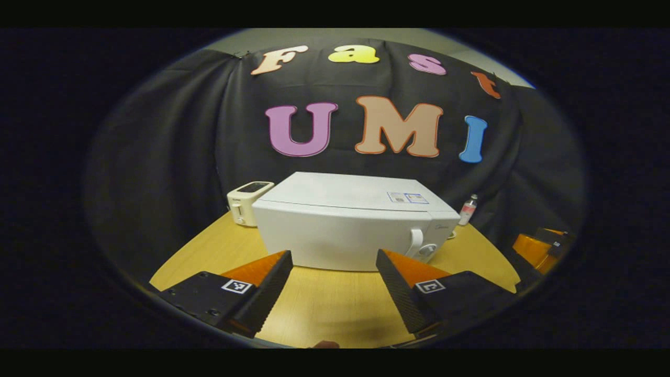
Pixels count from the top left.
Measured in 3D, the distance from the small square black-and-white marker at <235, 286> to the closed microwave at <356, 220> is 24.1 cm.
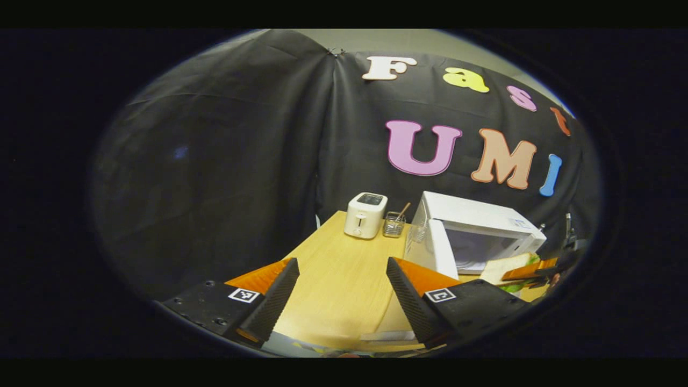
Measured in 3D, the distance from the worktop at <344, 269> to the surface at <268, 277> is 44.3 cm.
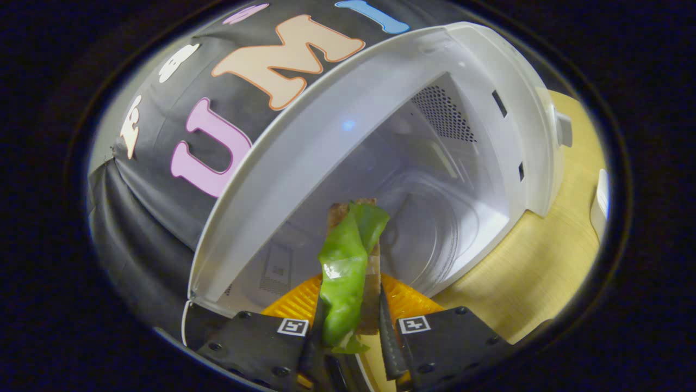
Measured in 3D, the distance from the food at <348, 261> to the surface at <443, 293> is 18.0 cm.
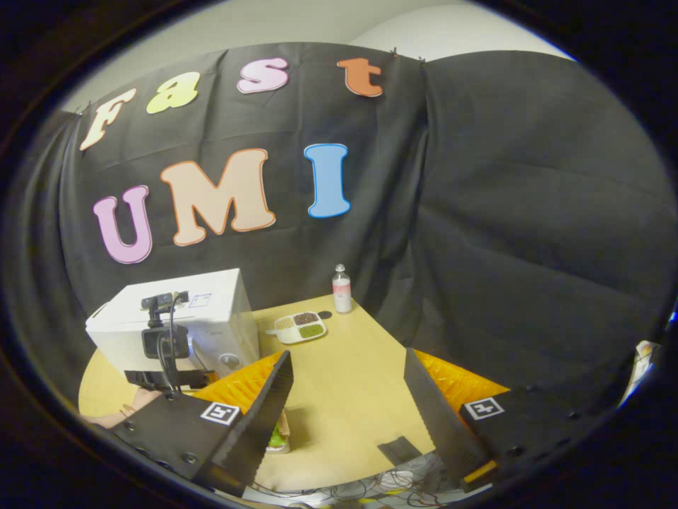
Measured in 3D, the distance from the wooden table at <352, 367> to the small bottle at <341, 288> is 30.4 cm.
